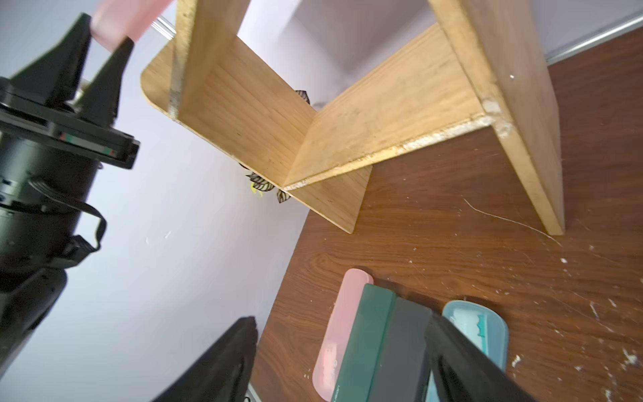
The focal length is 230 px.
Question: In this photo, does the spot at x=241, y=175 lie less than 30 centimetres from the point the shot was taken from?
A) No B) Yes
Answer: A)

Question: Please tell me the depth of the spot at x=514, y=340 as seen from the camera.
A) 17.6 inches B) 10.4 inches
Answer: B)

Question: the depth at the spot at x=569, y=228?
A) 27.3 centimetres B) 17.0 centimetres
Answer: A)

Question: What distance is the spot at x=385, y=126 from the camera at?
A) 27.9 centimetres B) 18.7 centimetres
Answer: A)

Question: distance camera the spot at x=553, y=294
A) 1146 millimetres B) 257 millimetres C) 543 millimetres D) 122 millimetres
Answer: B)

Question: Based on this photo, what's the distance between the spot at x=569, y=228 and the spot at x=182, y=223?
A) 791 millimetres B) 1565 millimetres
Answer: A)

